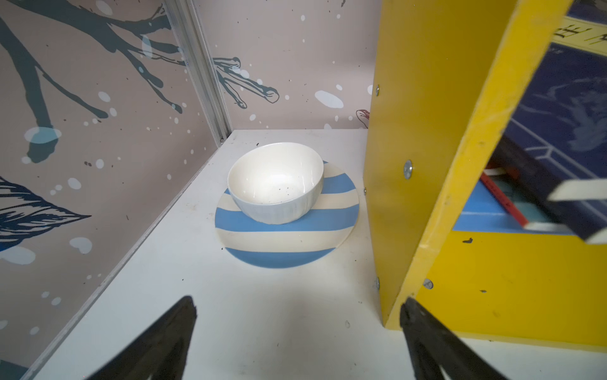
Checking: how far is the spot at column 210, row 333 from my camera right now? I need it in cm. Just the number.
20.3
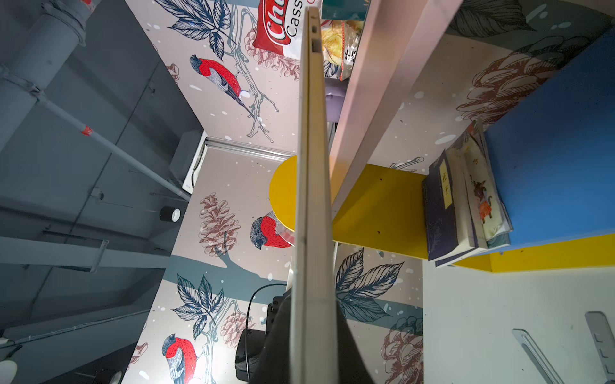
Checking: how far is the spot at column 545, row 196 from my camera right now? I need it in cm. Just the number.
27.6
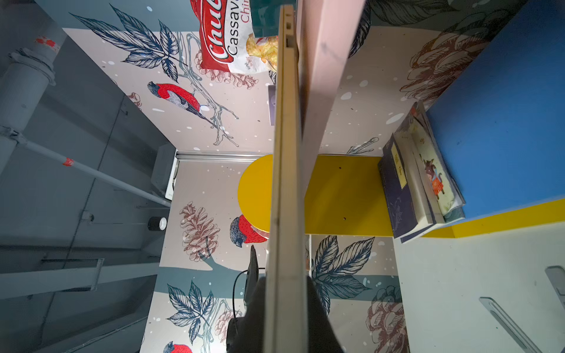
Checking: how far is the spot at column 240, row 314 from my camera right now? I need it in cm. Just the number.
75.2
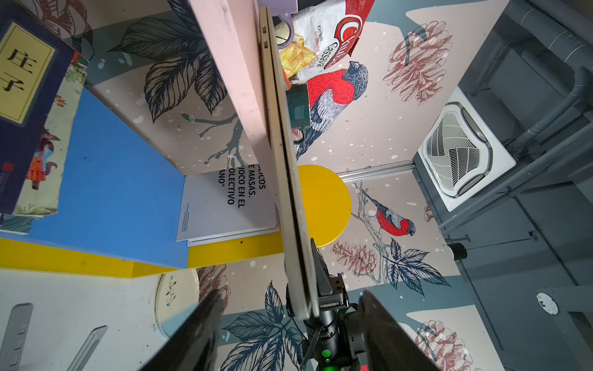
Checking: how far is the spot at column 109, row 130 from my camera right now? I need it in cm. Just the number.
32.7
